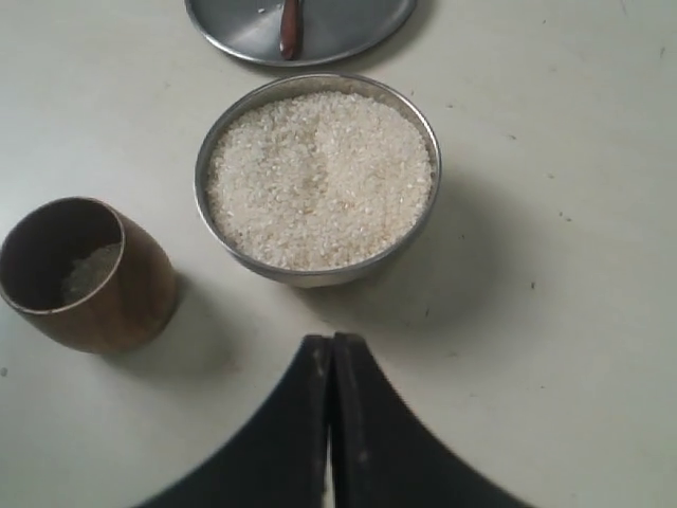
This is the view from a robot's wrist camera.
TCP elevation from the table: 18cm.
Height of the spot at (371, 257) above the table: 6cm.
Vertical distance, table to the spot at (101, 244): 3cm.
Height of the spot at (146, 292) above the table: 5cm.
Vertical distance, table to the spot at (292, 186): 6cm.
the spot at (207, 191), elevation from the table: 6cm.
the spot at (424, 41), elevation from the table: 0cm.
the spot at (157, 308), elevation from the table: 3cm.
